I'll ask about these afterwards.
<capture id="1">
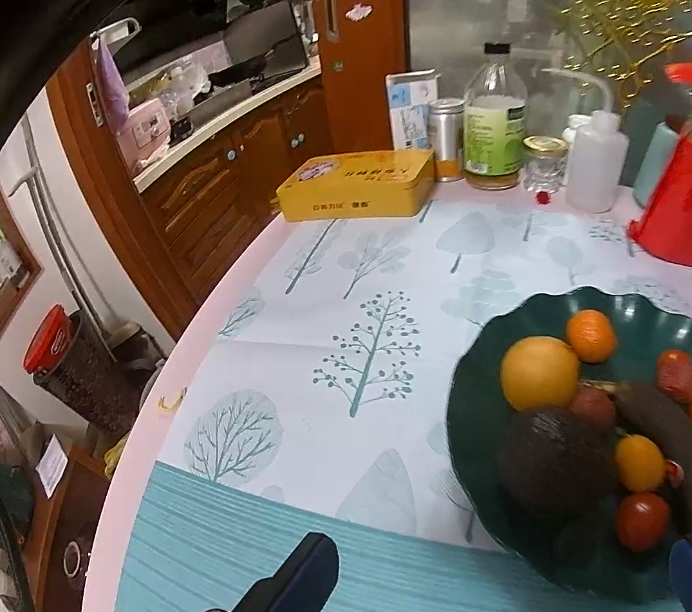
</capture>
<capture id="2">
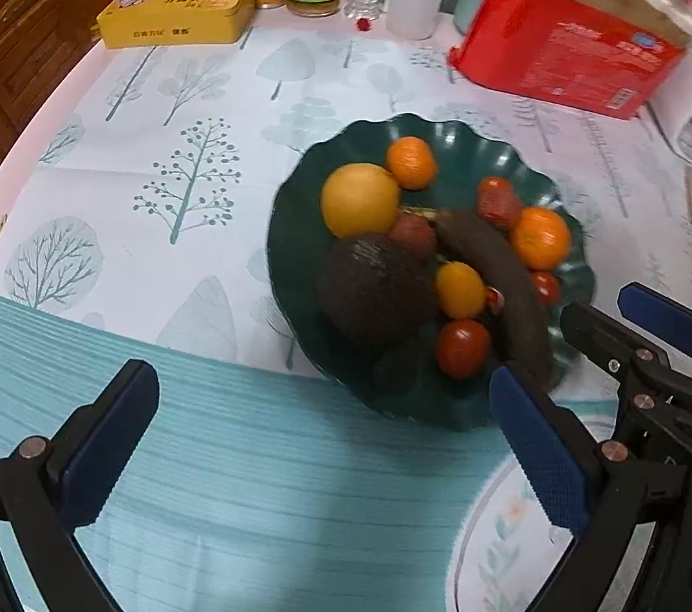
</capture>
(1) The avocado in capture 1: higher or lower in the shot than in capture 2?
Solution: Lower
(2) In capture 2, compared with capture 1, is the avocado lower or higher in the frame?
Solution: Higher
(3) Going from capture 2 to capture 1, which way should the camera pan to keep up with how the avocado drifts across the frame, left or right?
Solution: Right
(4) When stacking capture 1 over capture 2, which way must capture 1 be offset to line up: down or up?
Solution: Up
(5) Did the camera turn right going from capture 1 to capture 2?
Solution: Yes
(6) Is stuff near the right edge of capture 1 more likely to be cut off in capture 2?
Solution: No
